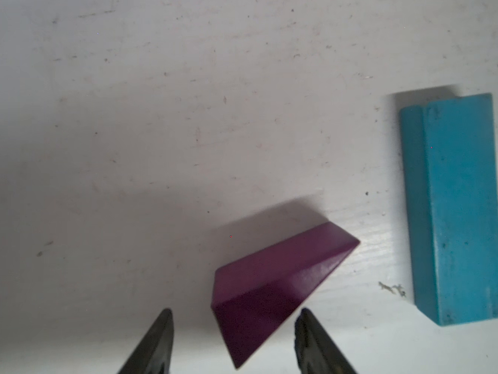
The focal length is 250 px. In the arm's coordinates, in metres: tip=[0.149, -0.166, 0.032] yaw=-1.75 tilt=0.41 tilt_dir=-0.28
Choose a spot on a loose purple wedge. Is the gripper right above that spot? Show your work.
Loose purple wedge: pixel (272, 288)
Where the gripper would land: (233, 320)
Offset right in the picture ≈ 0.014 m
Offset up in the picture ≈ 0.013 m
Picture right, in the arm's axes = (cos(yaw), sin(yaw)) = (cos(-1.75), sin(-1.75)) = (-0.178, -0.984)
Picture up, in the arm's axes = (-sin(yaw), cos(yaw)) = (0.984, -0.178)
Move = offset right · picture right + offset up · picture up = 0.014 · (-0.178, -0.984) + 0.013 · (0.984, -0.178) = (0.010, -0.016) m
New position = tip + move = (0.149, -0.166) + (0.010, -0.016) = (0.159, -0.182) m
Distance to move = √(0.010² + (-0.016)²) = 0.019 m
Lined up (within 0.02 m)? 0.019 < 0.02, so yes
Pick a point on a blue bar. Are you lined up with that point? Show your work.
Blue bar: pixel (454, 211)
Where the gripper would land: (233, 320)
Offset right in the picture ≈ 0.092 m
Offset up in the picture ≈ 0.036 m
Picture right, in the arm's axes = (cos(yaw), sin(yaw)) = (cos(-1.75), sin(-1.75)) = (-0.178, -0.984)
Picture up, in the arm's axes = (-sin(yaw), cos(yaw)) = (0.984, -0.178)
Move = offset right · picture right + offset up · picture up = 0.092 · (-0.178, -0.984) + 0.036 · (0.984, -0.178) = (0.019, -0.097) m
New position = tip + move = (0.149, -0.166) + (0.019, -0.097) = (0.168, -0.263) m
Distance to move = √(0.019² + (-0.097)²) = 0.099 m
Lined up (within 0.02 m)? 0.099 ≥ 0.02, so no
